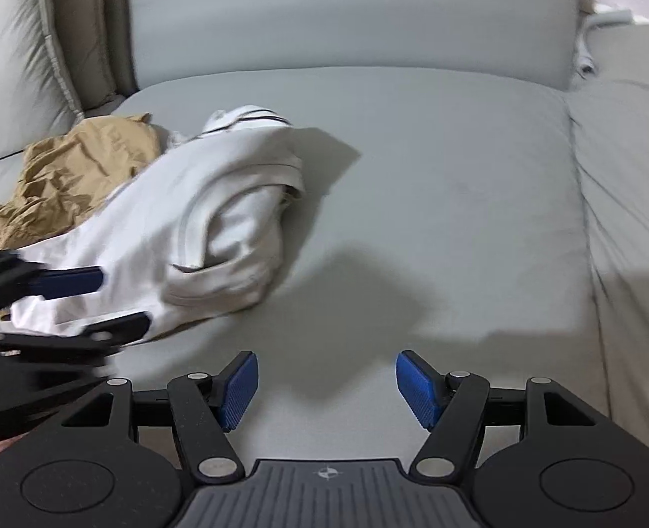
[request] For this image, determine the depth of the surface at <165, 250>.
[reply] 9.7 inches
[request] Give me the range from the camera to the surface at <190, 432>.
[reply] 2.6 inches
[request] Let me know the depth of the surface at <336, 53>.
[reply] 21.3 inches
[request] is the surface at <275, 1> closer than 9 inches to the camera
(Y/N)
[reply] N
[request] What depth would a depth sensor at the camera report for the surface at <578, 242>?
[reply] 11.1 inches
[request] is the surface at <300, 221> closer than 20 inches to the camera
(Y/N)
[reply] Y
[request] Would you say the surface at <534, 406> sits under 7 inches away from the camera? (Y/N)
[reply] Y
